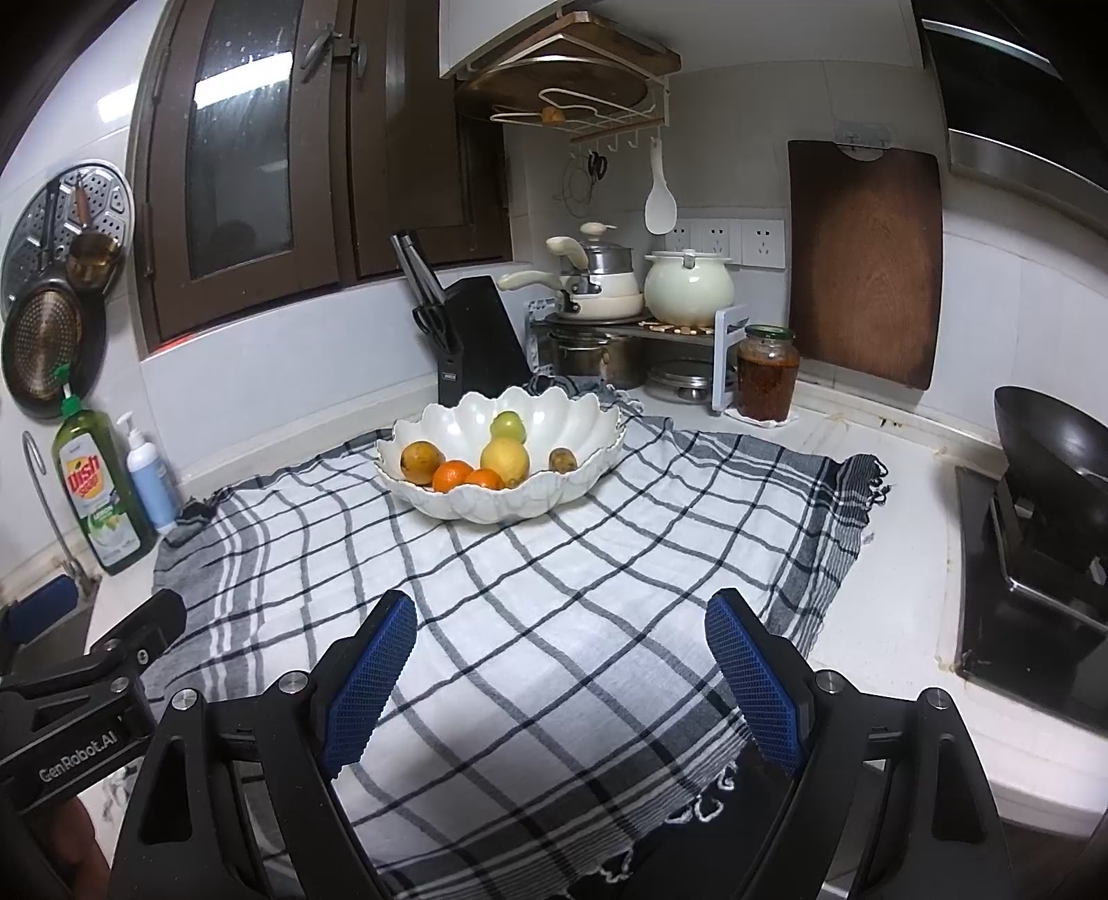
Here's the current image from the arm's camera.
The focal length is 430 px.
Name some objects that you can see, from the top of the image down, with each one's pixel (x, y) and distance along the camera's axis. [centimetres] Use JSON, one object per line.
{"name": "wooden cutting board", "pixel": [867, 236], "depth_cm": 45.7}
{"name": "black knife block", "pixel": [490, 358], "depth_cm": 70.8}
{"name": "glass jar", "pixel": [768, 360], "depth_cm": 57.3}
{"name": "white scalloped bowl", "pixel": [551, 419], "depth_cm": 57.9}
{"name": "green apple", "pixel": [507, 424], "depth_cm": 55.0}
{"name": "yellow pear", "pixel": [507, 457], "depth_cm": 44.5}
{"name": "orange fruit", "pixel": [450, 474], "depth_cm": 42.7}
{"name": "orange fruit", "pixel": [488, 478], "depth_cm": 41.6}
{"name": "checkered cloth", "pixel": [561, 693], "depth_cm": 25.6}

